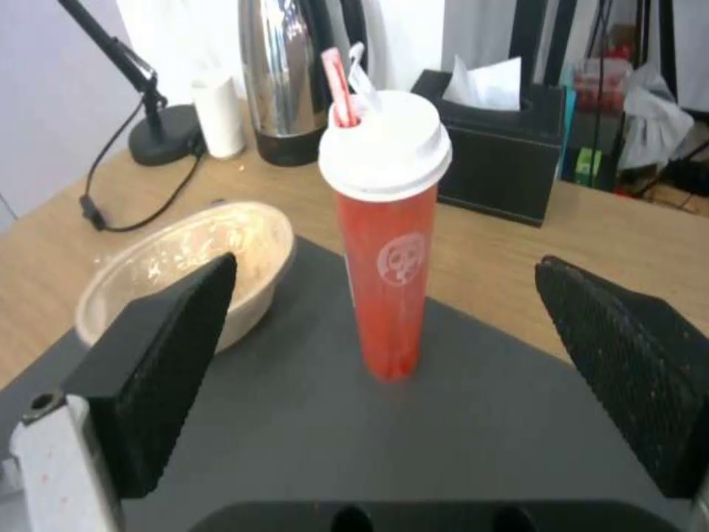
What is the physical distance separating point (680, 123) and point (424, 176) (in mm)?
1784

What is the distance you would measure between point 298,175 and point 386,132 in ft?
1.236

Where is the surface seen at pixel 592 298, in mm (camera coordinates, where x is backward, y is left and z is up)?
(-93, -62, -7)

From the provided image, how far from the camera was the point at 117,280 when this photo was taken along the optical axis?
0.374 m

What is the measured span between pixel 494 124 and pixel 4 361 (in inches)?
23.92

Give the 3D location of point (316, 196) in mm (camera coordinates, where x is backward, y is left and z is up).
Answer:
(-549, 61, 79)

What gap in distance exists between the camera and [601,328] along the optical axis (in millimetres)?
90

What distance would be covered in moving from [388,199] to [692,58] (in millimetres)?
2835

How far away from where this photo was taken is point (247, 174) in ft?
1.981

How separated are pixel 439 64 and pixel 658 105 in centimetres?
142.9

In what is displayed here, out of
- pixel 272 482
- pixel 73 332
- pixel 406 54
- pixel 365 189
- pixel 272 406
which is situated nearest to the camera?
pixel 365 189

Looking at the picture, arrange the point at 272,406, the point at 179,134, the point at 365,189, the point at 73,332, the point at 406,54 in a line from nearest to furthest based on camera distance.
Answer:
1. the point at 365,189
2. the point at 272,406
3. the point at 73,332
4. the point at 406,54
5. the point at 179,134

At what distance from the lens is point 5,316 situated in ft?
1.463

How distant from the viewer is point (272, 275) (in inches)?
13.75

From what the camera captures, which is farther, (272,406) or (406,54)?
(406,54)

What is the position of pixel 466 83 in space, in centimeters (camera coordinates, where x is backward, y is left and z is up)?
(-47.2, -14.5, 18.0)

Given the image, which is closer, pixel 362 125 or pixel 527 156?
pixel 362 125

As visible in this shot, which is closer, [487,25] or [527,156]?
[527,156]

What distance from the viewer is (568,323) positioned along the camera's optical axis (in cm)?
10.5

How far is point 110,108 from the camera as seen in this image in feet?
3.177

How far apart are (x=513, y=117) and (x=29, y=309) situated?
638 mm

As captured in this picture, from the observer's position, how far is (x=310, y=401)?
0.342m

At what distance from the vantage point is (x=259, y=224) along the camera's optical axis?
417 millimetres
